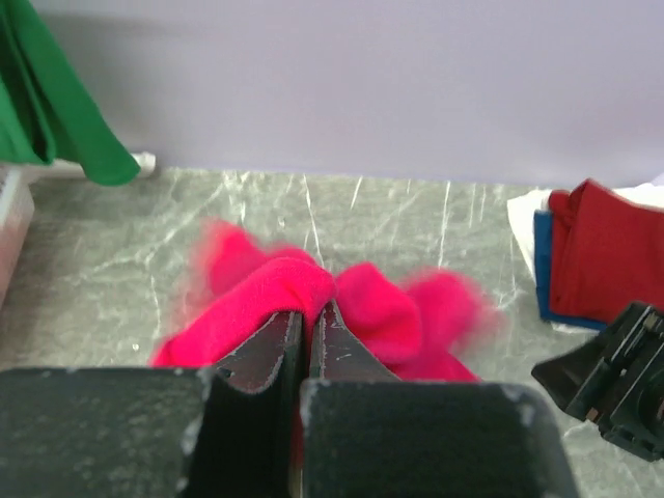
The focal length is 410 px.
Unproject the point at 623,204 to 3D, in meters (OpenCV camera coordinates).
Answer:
(0.425, -0.068, 0.584)

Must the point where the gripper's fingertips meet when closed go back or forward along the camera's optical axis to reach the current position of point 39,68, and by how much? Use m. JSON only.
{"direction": "forward", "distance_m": 0.213}

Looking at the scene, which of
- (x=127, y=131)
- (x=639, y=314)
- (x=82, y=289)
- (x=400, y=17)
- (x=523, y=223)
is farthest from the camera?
(x=523, y=223)

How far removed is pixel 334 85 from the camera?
498mm

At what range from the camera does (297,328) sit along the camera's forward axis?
106mm

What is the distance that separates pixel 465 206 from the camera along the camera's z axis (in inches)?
25.87

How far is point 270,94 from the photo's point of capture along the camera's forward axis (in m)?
0.51

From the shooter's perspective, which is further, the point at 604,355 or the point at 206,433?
the point at 604,355

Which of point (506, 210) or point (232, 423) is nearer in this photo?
point (232, 423)

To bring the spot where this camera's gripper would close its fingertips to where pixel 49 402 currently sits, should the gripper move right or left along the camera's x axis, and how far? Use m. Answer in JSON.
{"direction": "left", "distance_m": 0.017}

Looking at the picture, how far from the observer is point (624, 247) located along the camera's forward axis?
55.9 cm

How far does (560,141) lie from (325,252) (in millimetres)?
391

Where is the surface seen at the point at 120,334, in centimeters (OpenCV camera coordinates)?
(-25.9, 10.2, 49.7)

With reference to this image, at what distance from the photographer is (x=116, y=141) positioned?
46.6cm

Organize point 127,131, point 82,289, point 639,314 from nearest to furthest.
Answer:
point 639,314 < point 82,289 < point 127,131

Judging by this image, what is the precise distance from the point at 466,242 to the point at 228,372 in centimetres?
59.7

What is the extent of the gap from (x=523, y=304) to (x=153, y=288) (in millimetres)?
519

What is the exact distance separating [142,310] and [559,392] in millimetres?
467

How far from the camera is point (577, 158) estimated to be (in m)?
0.64

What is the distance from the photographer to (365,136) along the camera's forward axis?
58.1cm

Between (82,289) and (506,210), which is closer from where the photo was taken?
(82,289)

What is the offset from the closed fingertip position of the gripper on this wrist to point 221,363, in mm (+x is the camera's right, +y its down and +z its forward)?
(-16, 5, -67)

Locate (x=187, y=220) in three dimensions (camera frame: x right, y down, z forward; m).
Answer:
(-0.204, -0.044, 0.578)

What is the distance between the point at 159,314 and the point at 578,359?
460 mm

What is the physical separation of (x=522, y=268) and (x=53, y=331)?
2.128ft

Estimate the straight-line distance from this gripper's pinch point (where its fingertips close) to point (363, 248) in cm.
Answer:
45.2

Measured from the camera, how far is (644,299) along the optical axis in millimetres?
534
